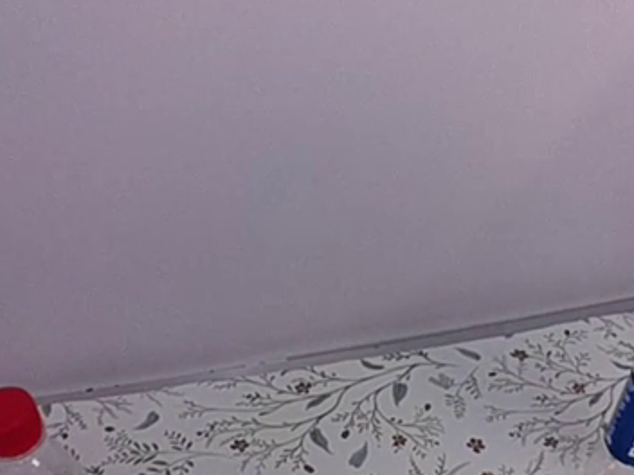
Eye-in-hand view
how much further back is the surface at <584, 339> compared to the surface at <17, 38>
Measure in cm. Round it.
24 centimetres

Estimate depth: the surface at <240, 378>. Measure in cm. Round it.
59 centimetres

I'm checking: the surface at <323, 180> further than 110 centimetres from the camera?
No

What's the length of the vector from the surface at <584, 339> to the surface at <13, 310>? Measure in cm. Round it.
61 centimetres

